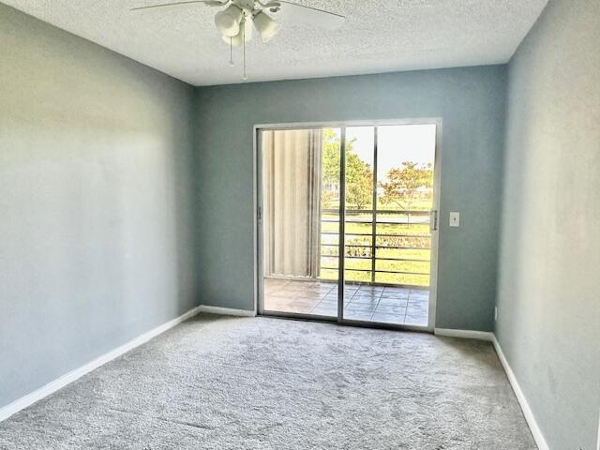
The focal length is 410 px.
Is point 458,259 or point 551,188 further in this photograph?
point 458,259

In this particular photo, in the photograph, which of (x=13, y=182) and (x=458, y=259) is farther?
(x=458, y=259)

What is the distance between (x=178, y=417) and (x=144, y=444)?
28 centimetres

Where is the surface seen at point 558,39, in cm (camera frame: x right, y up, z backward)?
(131, 94, -207)

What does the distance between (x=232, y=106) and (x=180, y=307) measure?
6.94 ft

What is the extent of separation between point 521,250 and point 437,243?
1043 mm

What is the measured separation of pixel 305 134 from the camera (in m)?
4.12

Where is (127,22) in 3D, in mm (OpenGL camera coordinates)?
(-1088, 1277, -2570)

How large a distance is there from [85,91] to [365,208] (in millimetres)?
2556

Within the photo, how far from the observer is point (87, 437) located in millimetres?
2232

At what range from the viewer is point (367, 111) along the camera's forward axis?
378cm

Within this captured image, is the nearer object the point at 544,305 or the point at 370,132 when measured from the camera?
the point at 544,305

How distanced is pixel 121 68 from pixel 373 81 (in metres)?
2.15

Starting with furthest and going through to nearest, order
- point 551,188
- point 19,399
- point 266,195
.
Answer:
1. point 266,195
2. point 19,399
3. point 551,188

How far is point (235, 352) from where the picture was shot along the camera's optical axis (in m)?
3.37

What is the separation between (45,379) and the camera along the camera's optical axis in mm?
2689

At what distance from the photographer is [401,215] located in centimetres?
390

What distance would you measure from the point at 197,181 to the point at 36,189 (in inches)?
74.0

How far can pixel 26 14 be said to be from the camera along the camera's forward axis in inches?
97.1

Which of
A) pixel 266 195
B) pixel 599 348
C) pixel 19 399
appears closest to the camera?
pixel 599 348

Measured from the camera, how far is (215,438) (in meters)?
2.23

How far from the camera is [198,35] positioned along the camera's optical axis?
2.77m

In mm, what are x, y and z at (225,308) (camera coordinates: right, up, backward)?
(-805, -907, -4414)
